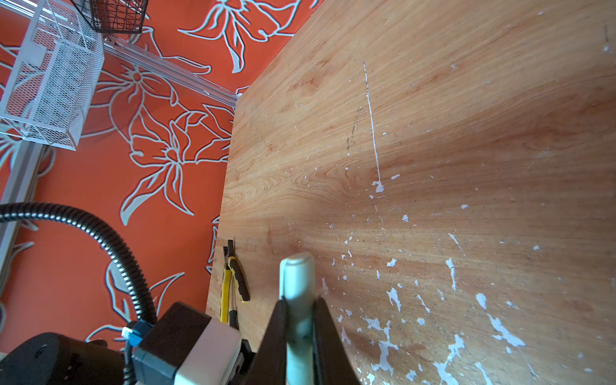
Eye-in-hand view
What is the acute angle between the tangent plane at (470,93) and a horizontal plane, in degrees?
0°
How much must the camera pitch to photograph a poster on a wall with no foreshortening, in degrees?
38°
